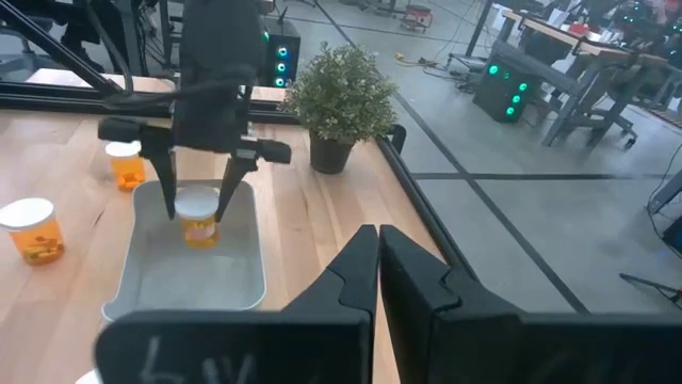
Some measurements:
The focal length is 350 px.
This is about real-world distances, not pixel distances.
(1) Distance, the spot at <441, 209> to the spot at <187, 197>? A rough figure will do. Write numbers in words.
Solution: One hundred ninety centimetres
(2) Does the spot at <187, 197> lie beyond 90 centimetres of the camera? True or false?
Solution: False
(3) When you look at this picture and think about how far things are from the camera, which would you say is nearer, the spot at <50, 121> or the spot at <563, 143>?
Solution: The spot at <50, 121>
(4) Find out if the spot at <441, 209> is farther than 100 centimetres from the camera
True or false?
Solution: True
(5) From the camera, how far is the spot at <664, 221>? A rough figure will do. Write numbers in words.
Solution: Two hundred fifty centimetres
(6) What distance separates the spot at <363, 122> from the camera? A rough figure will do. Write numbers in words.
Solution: Fifty-three centimetres
